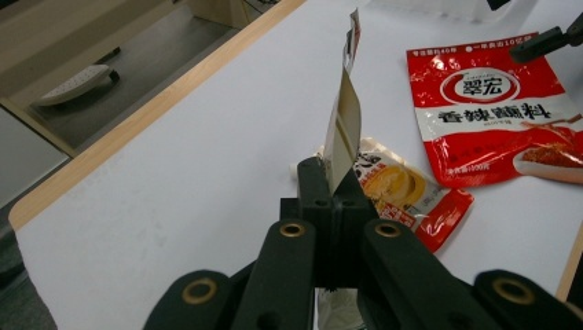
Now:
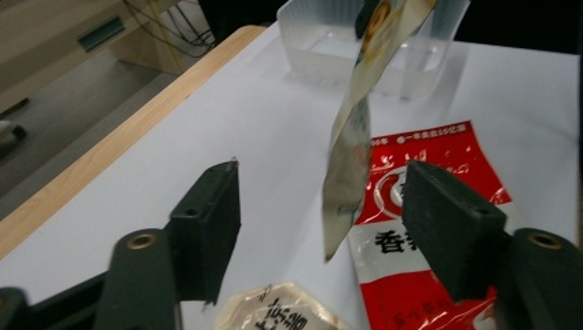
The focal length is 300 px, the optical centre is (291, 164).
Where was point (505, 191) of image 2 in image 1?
[560, 86]
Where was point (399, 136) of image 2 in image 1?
[467, 46]
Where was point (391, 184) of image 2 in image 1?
[456, 81]
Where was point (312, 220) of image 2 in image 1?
[387, 104]
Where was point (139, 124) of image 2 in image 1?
[239, 43]
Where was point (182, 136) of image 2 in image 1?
[278, 48]
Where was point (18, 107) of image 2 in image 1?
[112, 55]
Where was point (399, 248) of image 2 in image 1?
[458, 120]
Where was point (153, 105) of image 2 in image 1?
[249, 29]
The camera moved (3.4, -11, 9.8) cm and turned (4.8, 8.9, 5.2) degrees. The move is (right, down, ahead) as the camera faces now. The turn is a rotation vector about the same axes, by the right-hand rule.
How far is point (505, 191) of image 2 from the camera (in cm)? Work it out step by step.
Same point in image 1: (560, 86)
Lens distortion: small
With the camera's turn undone = (560, 86) rotated by (-4.8, -8.9, -5.2) degrees = (476, 100)
Shift in y = 100 - 191 = -91 px
Pixels from centre = 100 - 164 = -64 px
Depth = (focal length * move down - pixels from centre * move ahead) / shift = (300 * (-11) - (-64) * 9.8) / (-91) = (-3300 - (-627.2)) / (-91) = -2672.8 / (-91) = 29.4 cm
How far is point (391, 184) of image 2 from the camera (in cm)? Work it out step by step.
Same point in image 1: (456, 81)
Lens distortion: small
With the camera's turn undone = (456, 81) rotated by (-4.8, -8.9, -5.2) degrees = (391, 101)
Shift in y = 101 - 184 = -83 px
Pixels from centre = 101 - 164 = -63 px
Depth = (focal length * move down - pixels from centre * move ahead) / shift = (300 * (-11) - (-63) * 9.8) / (-83) = (-3300 - (-617.4)) / (-83) = -2682.6 / (-83) = 32.3 cm
